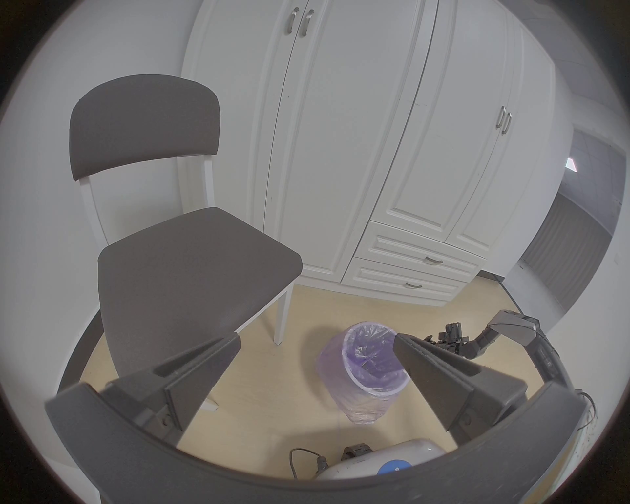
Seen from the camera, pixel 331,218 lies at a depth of 64 cm.
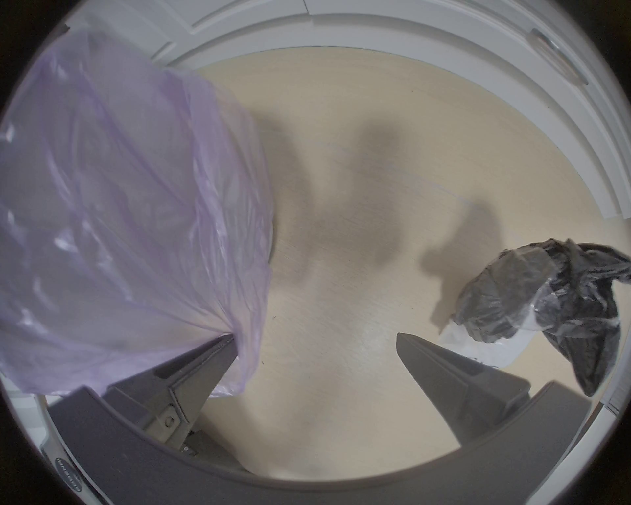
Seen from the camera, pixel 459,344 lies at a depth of 12 cm.
